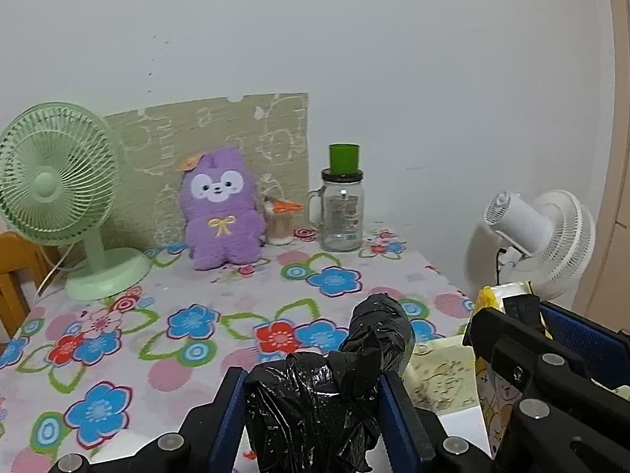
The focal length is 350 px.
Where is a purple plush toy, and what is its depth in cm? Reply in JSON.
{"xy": [226, 226], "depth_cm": 55.4}
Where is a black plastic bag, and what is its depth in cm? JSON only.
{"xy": [311, 405], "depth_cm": 10.5}
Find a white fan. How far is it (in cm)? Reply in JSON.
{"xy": [549, 234], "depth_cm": 65.6}
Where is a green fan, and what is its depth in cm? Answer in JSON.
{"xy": [56, 165], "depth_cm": 35.0}
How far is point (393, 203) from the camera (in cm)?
75.5
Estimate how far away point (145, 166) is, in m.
0.589
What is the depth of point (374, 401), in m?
0.108
